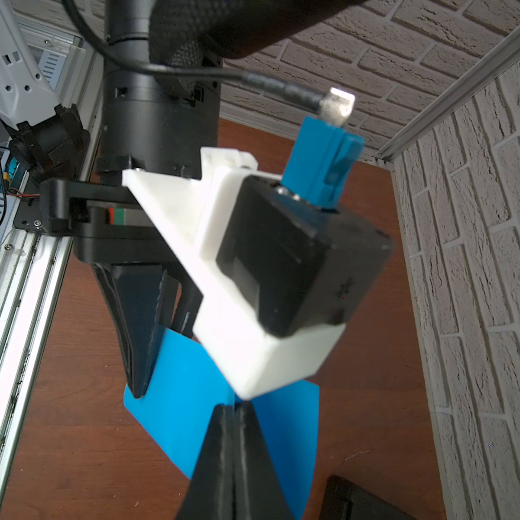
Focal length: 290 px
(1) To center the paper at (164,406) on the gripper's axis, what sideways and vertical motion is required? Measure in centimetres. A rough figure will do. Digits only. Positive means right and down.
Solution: -4, 5
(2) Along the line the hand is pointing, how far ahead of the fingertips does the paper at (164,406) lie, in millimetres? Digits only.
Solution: 41
